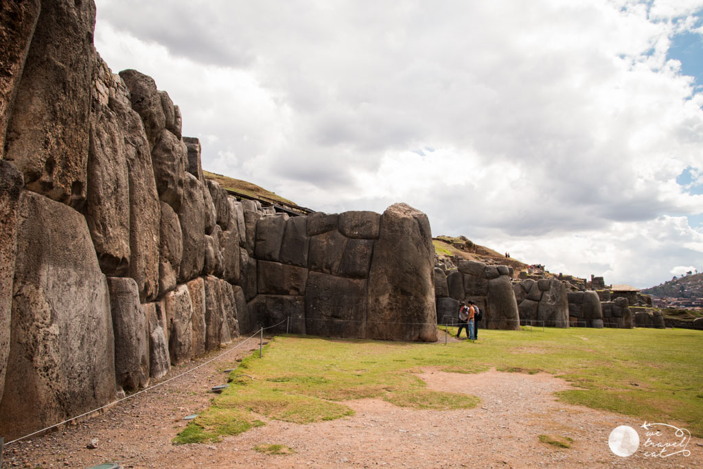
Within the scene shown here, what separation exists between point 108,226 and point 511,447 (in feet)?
22.3

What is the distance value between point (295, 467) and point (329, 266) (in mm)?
12921

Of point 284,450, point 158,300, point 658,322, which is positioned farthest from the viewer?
point 658,322

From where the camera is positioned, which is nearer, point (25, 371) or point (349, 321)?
point (25, 371)

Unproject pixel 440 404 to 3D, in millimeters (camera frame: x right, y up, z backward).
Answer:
(1461, -2797, -7250)

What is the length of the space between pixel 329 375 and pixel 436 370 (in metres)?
2.73

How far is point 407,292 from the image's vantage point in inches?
641

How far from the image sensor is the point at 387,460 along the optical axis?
15.9 feet

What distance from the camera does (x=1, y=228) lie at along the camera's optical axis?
178 inches

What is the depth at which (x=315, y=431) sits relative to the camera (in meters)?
5.75

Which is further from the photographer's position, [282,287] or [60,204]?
[282,287]

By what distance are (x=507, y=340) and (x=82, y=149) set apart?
15.8 meters

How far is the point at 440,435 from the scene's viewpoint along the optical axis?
571 cm

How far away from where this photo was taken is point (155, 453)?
495 centimetres

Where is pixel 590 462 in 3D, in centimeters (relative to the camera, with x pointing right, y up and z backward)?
(261, -248, -481)

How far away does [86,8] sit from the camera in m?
6.34

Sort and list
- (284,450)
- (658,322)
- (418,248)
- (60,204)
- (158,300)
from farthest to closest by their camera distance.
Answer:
(658,322)
(418,248)
(158,300)
(60,204)
(284,450)

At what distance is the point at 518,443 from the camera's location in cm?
540

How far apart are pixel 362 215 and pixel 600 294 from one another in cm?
3760

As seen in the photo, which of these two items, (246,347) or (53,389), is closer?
(53,389)

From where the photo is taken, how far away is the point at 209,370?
9.87 m

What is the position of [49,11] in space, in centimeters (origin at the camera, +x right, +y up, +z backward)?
(-394, 290, -574)

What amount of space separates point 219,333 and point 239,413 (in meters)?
7.35
